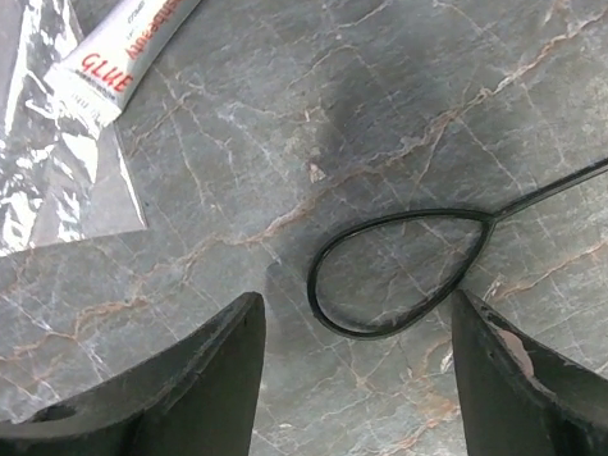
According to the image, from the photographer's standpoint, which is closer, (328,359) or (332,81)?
(332,81)

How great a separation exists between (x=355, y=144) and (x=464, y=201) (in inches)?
1.25

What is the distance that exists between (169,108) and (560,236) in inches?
4.24

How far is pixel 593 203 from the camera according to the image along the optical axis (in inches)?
5.15

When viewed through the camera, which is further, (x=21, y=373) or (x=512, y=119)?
(x=21, y=373)

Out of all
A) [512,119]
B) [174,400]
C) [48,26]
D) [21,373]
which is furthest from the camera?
[21,373]

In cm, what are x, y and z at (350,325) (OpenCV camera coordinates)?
(1.4, 2.8, 15.9)

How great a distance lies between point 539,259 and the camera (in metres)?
0.14

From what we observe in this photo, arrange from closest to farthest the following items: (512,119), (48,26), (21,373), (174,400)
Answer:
(174,400)
(512,119)
(48,26)
(21,373)

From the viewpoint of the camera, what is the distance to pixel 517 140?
0.13 metres

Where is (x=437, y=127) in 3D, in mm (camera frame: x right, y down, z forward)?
(33, -25, 135)

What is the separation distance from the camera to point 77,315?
0.18 m

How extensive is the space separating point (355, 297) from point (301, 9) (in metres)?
0.08

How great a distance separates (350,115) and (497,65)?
38mm

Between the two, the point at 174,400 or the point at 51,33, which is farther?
the point at 51,33

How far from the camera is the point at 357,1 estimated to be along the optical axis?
0.13m

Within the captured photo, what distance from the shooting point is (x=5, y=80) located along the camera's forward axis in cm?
16.1

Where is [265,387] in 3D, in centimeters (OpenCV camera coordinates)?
(-1.1, 4.9, 17.3)

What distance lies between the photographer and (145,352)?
18.0 cm

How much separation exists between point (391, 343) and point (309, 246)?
3.7 centimetres

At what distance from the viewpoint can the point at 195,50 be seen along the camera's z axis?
0.476 ft

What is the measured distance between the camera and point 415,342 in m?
0.15

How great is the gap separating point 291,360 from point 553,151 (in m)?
0.10
